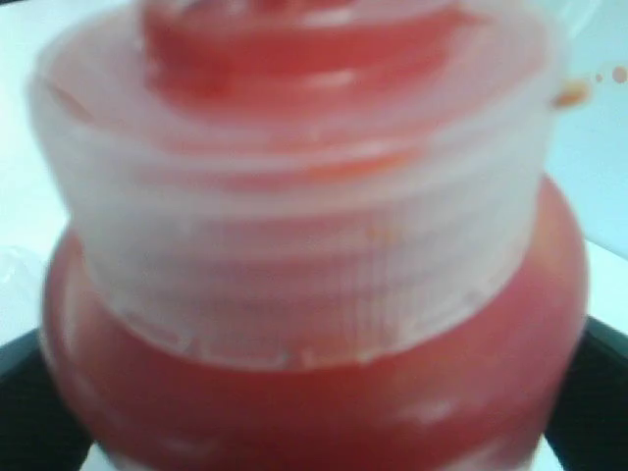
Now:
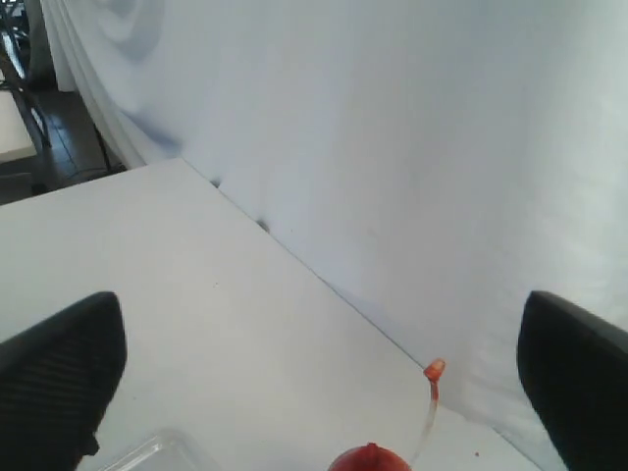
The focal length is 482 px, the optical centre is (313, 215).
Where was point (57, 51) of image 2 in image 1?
out of view
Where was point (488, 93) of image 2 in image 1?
out of view
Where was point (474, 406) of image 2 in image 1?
out of view
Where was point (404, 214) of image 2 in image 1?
out of view
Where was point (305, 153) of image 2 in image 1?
out of view
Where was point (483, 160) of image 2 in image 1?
out of view
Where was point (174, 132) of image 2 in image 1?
out of view
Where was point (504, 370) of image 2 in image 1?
out of view
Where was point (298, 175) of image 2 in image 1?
out of view
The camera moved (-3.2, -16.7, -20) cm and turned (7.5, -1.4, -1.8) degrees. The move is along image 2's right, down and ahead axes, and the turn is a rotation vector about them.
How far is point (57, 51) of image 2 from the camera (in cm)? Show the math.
In image 1: out of view, so can't triangulate
Depth by eye ≈ 195.4 cm
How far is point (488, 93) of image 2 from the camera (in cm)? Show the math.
In image 1: out of view, so can't triangulate
Depth by eye ≈ 33.2 cm
